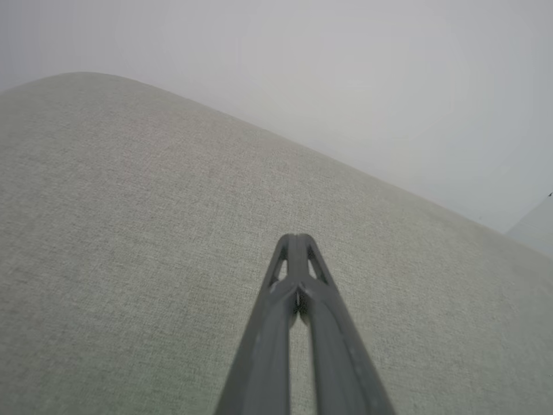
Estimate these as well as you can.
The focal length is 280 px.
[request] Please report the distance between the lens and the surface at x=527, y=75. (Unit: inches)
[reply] Approximately 19.6 in.
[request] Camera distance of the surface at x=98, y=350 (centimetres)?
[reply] Around 15.6 cm.
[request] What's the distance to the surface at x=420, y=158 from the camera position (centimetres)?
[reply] I'd estimate 63.2 cm.
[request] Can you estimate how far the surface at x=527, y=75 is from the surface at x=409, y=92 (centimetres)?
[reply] Looks like 23.4 cm.
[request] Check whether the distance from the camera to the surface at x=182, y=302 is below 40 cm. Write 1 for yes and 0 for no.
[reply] 1
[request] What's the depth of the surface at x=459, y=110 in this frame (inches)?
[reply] That's 21.9 in.
